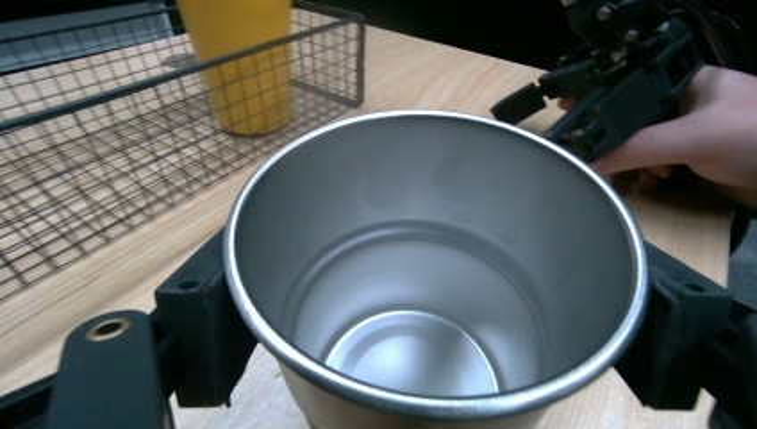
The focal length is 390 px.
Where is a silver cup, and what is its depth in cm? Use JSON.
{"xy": [434, 254], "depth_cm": 11.8}
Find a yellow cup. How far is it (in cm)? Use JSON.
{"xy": [229, 25], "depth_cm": 24.8}
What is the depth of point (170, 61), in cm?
42.8
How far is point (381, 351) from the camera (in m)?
0.121
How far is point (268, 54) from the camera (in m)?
0.270
